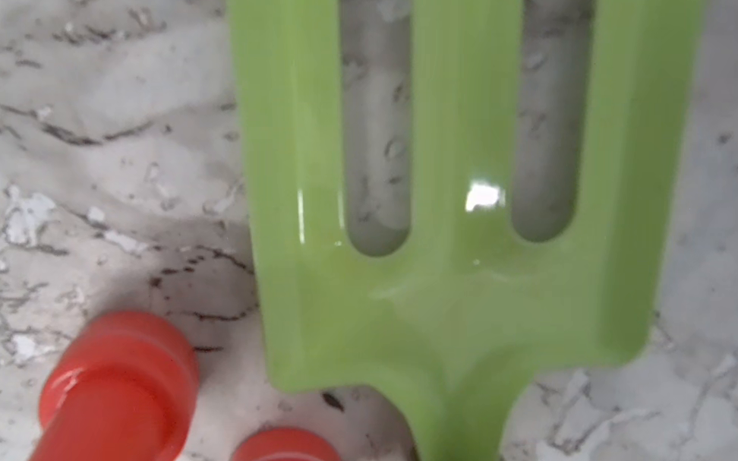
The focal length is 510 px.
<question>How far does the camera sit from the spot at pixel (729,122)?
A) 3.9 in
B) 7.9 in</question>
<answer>A</answer>
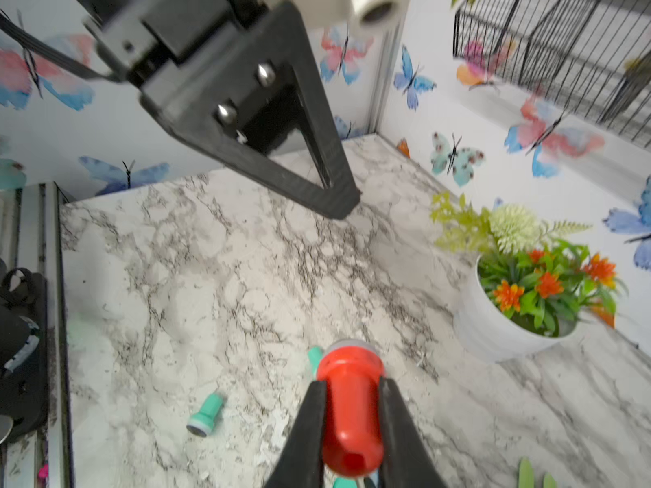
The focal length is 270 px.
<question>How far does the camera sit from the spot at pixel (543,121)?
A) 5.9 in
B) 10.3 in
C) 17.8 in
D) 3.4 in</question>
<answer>C</answer>
